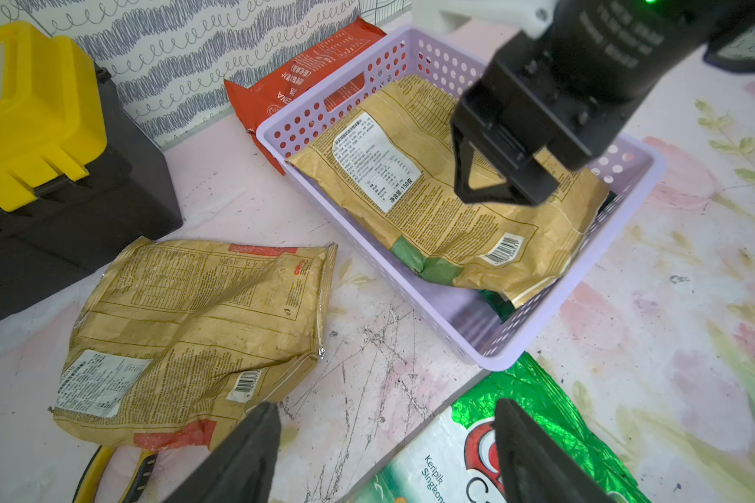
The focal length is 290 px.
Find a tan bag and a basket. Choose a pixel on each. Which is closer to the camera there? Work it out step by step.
Tan bag: pixel (196, 337), depth ≈ 28.0 cm
Basket: pixel (425, 57), depth ≈ 40.0 cm
Compare the depths: 28.0 < 40.0
Closer to the camera: tan bag
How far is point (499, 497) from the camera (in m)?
0.24
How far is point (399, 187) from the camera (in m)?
0.31
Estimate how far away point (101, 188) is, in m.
0.28
